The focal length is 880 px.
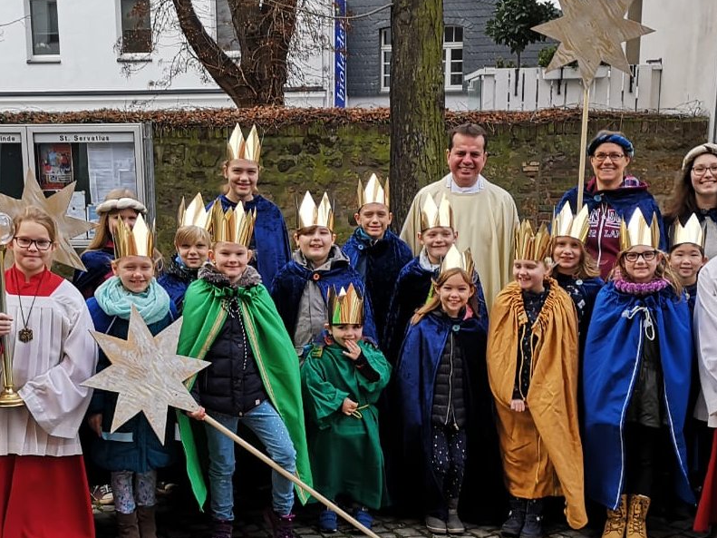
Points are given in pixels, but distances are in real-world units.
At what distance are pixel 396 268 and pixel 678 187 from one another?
5.53 ft

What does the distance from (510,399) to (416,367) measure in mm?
504

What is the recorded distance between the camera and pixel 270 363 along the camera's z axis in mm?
4224

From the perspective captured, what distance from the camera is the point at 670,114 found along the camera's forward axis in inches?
393

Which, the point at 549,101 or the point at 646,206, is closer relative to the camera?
the point at 646,206

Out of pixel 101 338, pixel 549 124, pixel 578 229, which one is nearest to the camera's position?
pixel 101 338

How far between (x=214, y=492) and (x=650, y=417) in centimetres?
217

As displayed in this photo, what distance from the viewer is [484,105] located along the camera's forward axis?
12084mm

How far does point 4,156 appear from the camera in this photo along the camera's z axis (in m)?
9.70

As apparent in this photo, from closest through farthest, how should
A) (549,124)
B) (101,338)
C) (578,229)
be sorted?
(101,338) < (578,229) < (549,124)

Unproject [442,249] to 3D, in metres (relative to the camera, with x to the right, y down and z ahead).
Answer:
(0.45, -0.11, 4.65)

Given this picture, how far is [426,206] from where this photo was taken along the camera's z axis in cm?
476

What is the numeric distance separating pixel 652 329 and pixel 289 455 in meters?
1.88

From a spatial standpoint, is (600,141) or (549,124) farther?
(549,124)

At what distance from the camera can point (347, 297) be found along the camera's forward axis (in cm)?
433

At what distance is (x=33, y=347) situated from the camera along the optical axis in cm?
384

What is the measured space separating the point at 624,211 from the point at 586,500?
1.63 m

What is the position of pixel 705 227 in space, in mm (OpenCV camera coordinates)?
(1950, -234, 4897)

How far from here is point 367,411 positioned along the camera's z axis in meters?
4.51

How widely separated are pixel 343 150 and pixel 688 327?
6705 mm

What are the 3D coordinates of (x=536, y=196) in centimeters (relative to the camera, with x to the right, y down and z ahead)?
(207, -84, 1021)

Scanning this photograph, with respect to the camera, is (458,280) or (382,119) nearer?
(458,280)

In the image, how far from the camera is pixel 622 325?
4286 millimetres
